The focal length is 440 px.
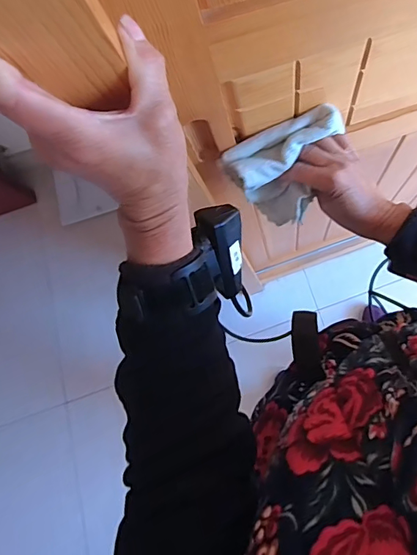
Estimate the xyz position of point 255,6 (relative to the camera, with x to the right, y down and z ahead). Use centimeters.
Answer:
(3.2, -19.4, 27.6)

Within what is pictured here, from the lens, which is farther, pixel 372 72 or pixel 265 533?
pixel 372 72

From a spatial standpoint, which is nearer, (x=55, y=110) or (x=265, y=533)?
(x=55, y=110)

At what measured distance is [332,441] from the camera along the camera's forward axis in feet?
0.92

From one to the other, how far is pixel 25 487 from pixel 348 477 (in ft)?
5.12

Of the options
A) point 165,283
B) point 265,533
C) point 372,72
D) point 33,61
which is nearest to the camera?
point 33,61

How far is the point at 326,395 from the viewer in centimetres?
32.0

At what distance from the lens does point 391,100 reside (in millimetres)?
472

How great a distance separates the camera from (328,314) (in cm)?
143.5

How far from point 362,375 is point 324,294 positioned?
1154 mm

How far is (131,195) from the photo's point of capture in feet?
0.88

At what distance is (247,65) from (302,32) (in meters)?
0.05

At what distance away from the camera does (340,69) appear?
382 millimetres

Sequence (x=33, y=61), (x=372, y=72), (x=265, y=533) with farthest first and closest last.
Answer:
(x=372, y=72)
(x=265, y=533)
(x=33, y=61)

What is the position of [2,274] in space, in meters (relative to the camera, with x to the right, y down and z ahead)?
(-0.664, -0.043, 1.627)

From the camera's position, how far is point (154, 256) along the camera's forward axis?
29.2cm

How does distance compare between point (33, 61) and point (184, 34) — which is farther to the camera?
point (184, 34)

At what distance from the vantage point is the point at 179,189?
0.28 meters

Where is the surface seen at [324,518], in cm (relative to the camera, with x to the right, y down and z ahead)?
(5.9, 11.1, 23.9)

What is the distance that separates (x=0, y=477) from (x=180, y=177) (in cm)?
159.7

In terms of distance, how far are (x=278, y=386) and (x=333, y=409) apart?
203 millimetres

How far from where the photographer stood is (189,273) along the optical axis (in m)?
0.31

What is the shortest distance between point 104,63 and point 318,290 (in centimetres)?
128.8
